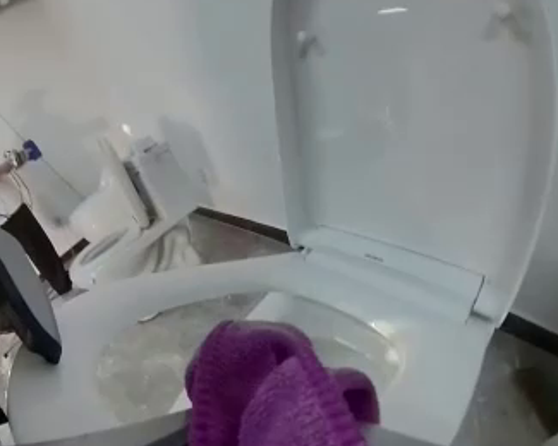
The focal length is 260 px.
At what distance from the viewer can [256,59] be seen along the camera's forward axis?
0.865 m

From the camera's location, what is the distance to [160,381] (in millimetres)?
856

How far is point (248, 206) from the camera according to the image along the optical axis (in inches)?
57.39

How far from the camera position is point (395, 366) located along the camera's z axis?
1.058 feet

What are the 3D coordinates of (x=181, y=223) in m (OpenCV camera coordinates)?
(-0.521, -0.007, 1.344)

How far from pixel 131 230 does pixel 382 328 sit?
1.122 m

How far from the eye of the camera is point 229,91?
1046 millimetres

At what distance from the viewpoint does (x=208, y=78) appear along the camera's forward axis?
107.5 centimetres

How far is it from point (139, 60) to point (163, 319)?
146.3 centimetres

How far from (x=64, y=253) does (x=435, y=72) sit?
3.134 meters

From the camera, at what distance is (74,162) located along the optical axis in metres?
2.184

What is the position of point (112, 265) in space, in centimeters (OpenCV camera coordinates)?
(-70.5, 15.6, 96.4)

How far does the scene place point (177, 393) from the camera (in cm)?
79.8

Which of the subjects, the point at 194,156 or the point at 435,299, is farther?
the point at 194,156

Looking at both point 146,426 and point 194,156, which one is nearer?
point 146,426

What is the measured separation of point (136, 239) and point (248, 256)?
597mm

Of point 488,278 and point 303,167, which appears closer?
point 488,278

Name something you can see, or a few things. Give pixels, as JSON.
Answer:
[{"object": "seat ring", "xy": [212, 290]}, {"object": "purple knitted cloth", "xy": [273, 429]}]
